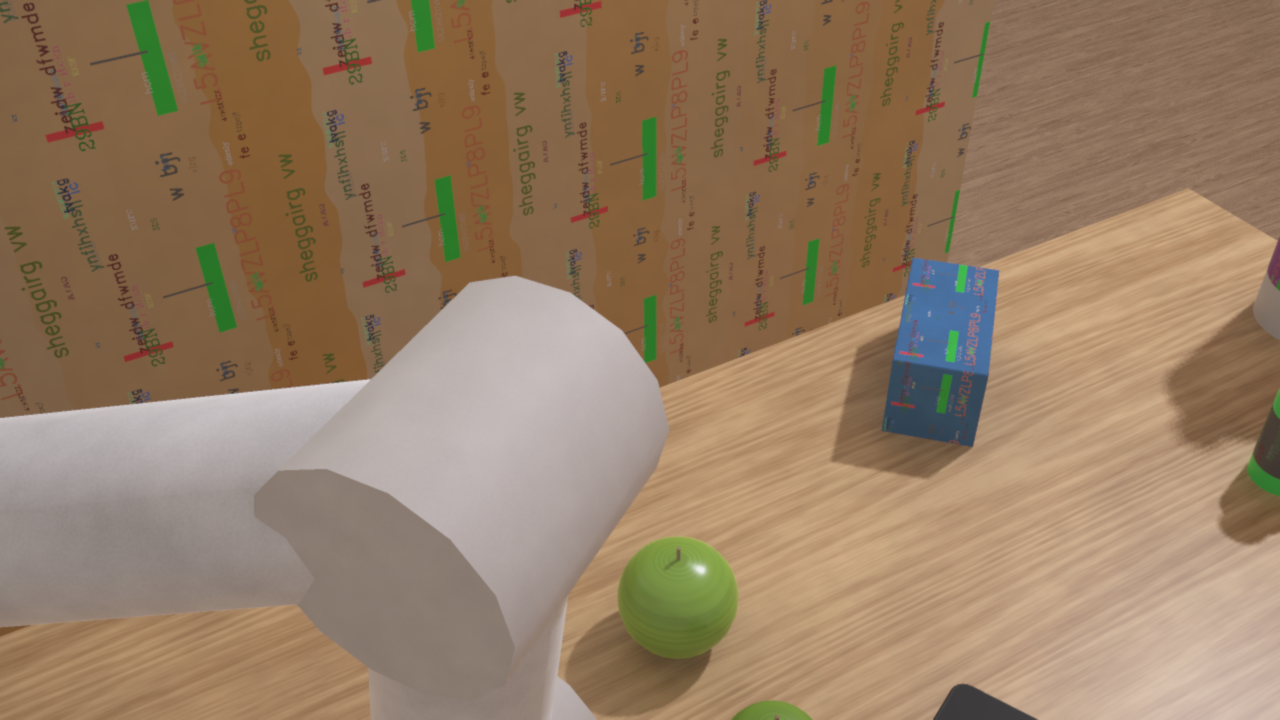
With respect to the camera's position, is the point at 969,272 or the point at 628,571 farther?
the point at 969,272

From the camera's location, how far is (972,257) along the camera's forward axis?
9.073 ft

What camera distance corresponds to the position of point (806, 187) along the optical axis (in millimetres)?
1404

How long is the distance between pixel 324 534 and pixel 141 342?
77.8cm

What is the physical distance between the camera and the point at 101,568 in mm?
427

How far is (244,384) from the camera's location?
1.177 metres

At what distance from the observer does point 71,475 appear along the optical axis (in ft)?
1.407

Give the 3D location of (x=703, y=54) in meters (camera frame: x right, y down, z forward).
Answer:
(0.062, -0.298, 1.227)

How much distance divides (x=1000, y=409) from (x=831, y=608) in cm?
24.7

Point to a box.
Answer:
[942, 352]

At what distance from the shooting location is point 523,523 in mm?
389

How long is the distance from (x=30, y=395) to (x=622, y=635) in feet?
1.939

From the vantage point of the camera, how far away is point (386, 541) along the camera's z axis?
38.5cm

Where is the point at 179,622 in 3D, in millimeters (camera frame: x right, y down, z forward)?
(-301, 172, 824)

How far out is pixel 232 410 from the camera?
1.426 ft

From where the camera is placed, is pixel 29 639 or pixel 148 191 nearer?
pixel 29 639

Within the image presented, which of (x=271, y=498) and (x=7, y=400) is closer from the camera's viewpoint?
(x=271, y=498)

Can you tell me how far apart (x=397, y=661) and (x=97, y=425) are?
0.443 ft
